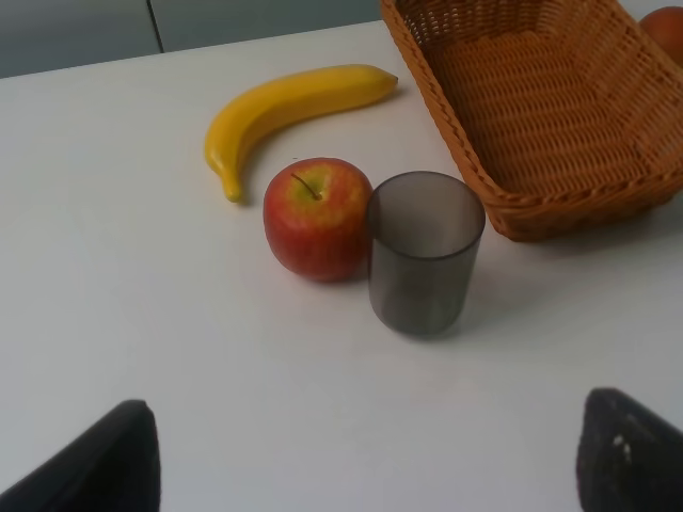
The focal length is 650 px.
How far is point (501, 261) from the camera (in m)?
0.469
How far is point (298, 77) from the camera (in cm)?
54.8
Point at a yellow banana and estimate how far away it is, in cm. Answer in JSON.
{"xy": [288, 107], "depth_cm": 54.1}
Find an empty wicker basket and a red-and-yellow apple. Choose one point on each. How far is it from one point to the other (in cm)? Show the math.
Empty wicker basket: at (575, 197), depth ≈ 41.5 cm
Red-and-yellow apple: at (316, 217), depth ≈ 41.0 cm
Difference across the image ≈ 16.6 cm
Depth difference = 41.5 - 41.0 = 0.5 cm
Total distance = √(difference across the image² + depth difference²) = √(16.6² + 0.5²) = 16.6 cm
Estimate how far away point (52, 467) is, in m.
0.094
